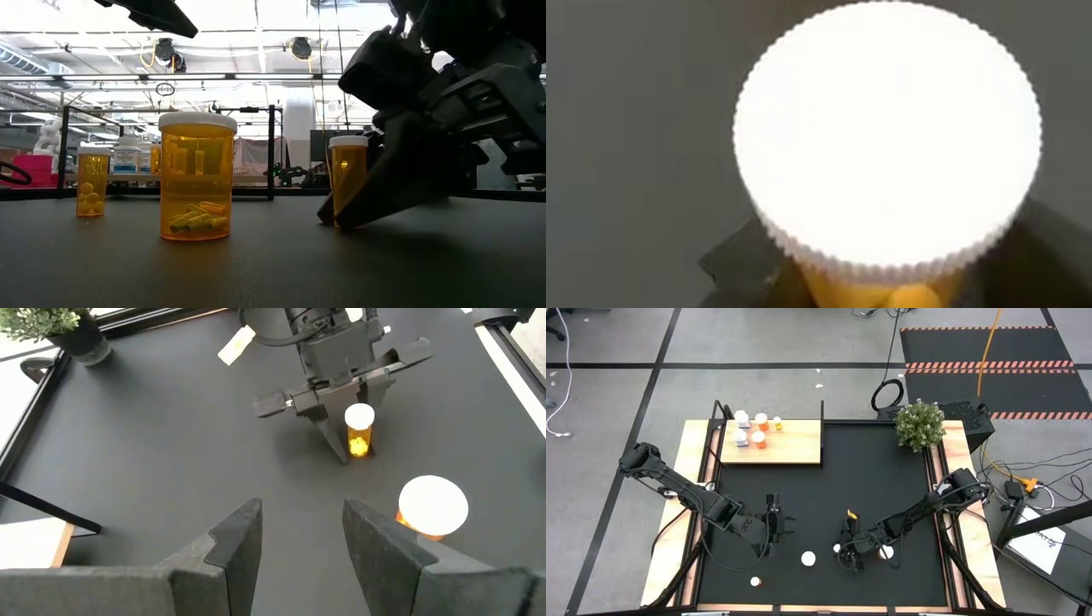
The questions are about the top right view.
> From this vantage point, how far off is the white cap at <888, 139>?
Approx. 5.5 centimetres.
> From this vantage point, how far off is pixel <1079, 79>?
Approx. 12.2 centimetres.
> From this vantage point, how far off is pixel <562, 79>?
Approx. 13.2 centimetres.
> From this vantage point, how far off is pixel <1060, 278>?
Approx. 7.5 centimetres.
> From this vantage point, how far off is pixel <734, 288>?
Approx. 6.8 centimetres.
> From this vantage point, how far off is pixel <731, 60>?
Approx. 13.0 centimetres.
